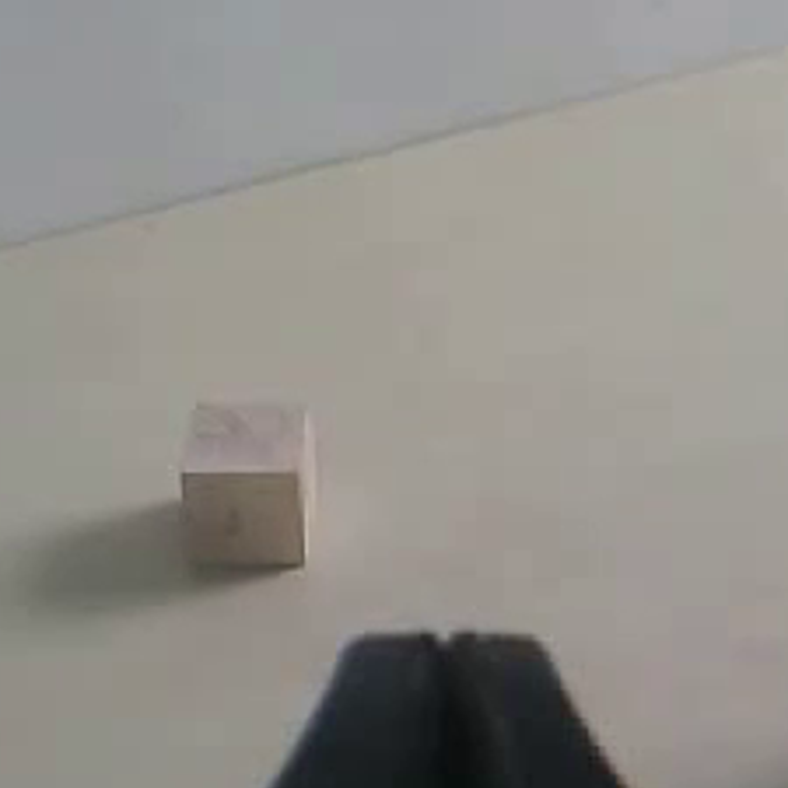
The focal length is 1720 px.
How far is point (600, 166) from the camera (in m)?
0.795
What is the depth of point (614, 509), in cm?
59.2
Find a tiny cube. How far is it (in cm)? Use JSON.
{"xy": [250, 453], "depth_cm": 56.0}
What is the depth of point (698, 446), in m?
0.621
